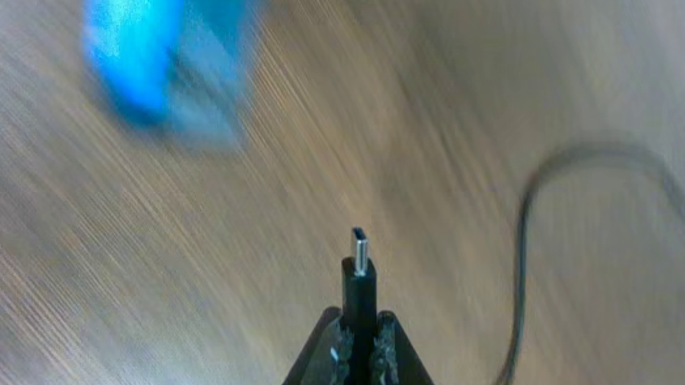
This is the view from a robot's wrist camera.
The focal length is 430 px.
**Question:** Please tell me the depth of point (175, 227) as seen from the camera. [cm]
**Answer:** 23.6 centimetres

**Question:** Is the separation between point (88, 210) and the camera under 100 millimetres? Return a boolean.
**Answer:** false

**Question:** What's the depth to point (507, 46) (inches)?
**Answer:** 12.5 inches

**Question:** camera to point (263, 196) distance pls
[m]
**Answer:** 0.252 metres

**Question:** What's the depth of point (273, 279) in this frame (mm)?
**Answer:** 254 millimetres

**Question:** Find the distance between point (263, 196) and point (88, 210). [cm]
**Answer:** 8.8 centimetres

